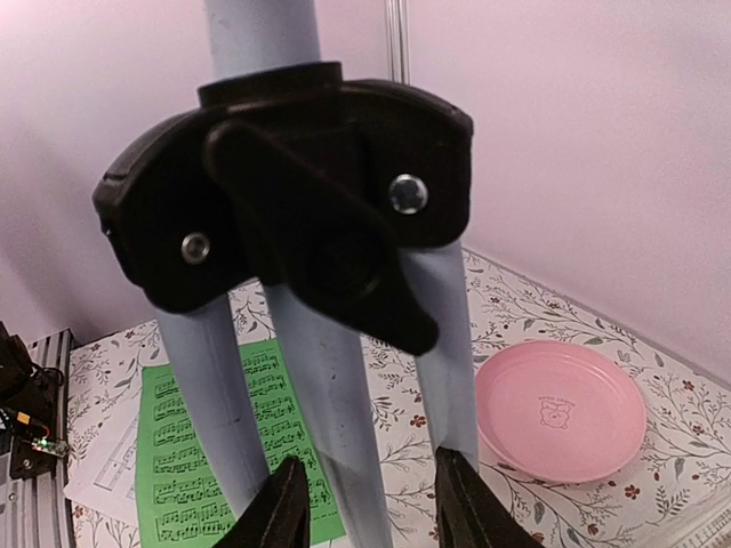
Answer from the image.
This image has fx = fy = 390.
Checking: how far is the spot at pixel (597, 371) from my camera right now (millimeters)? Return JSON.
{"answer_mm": 392}
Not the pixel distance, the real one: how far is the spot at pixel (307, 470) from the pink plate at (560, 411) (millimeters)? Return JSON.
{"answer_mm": 269}
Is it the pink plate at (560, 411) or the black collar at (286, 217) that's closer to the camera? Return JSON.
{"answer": "black collar"}
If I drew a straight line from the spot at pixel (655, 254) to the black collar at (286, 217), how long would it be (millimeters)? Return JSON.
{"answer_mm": 551}
